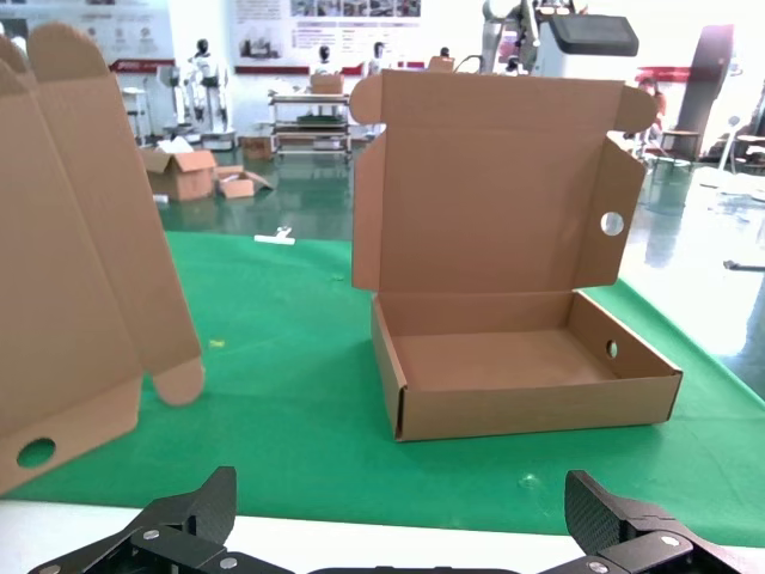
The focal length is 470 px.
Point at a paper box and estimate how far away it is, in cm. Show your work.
Pixel: (179, 176)
Endpoints: (177, 200), (178, 153)
Size in pixels = √((178 − 177)² + (200 − 153)²) = 47 px
Actual size ≈ 30.0 cm
Depth = focal length × actual size ÷ size in pixels = 470 × 30.0 ÷ 47 = 300.0 cm
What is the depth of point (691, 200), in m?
3.675
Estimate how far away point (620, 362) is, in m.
0.450
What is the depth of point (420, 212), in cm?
45.1
